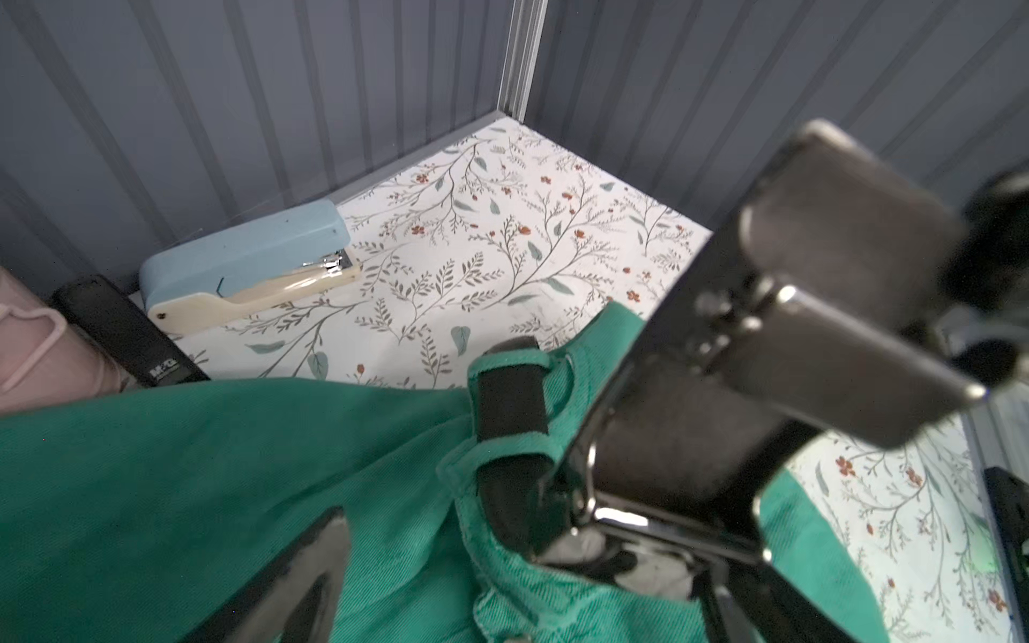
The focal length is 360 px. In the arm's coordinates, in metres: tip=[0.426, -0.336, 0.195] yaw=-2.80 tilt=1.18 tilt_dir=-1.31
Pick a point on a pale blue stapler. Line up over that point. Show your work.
Pale blue stapler: at (273, 260)
Spot straight below the gripper: (463, 594)
Gap right in the image ≈ -0.173 m
Gap up in the image ≈ 0.198 m
Image right, in the arm's axes = (cos(yaw), sin(yaw)) = (cos(-2.80), sin(-2.80)) = (-0.942, -0.335)
Image up, in the arm's axes = (-sin(yaw), cos(yaw)) = (0.335, -0.942)
Move = gap right × image right + gap up × image up = -0.173 × (-0.942, -0.335) + 0.198 × (0.335, -0.942) = (0.229, -0.129) m
Goal = tip + move = (0.426, -0.336) + (0.229, -0.129) = (0.655, -0.465) m
Distance to move = √(0.229² + (-0.129)²) = 0.263 m
Lined up before the move (within 0.02 m)? 0.263 ≥ 0.02, so no
